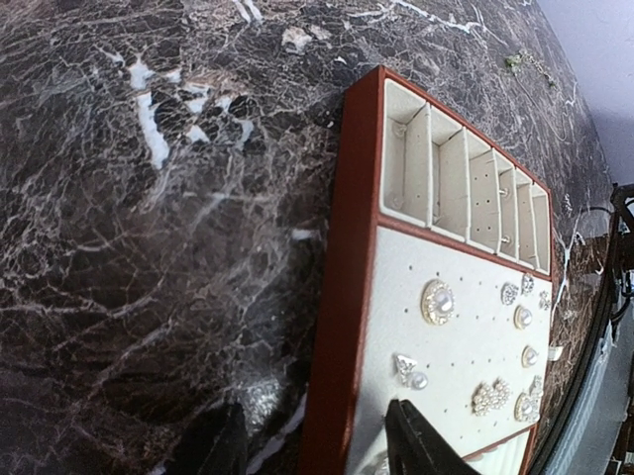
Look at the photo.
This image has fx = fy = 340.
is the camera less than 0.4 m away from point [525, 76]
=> Yes
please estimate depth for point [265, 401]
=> 102 mm
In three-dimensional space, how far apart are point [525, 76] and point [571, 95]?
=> 213 mm
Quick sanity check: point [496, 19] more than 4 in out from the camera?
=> Yes
